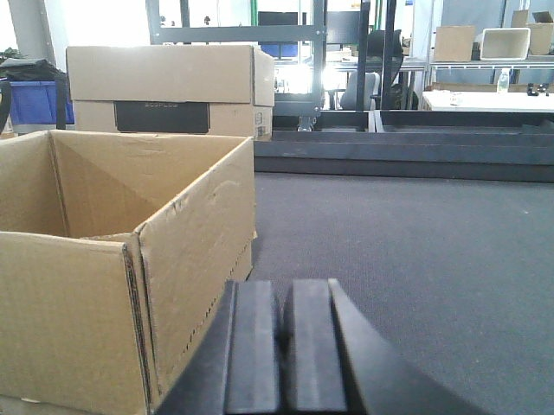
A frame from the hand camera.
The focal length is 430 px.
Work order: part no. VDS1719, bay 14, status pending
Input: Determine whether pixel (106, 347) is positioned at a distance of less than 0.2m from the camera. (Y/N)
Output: N
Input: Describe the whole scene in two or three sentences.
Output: A dark gripper reaches in from the bottom edge over a wide, dark, flat surface, with an open brown box to its left. Another box with a black patch on its side sits further back on the left. Behind them are metal frames, tables with assorted items, and bright windows.
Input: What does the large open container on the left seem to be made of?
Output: It seems to be made of brown cardboard.
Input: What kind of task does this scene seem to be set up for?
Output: It looks like a packing or box-handling task, with a gripper working over a dark surface, though nothing is being held yet.
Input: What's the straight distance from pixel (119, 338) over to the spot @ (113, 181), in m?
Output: 0.365
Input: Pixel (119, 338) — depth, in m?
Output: 0.306
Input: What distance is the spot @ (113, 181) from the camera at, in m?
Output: 0.627
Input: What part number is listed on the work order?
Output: VDS1719
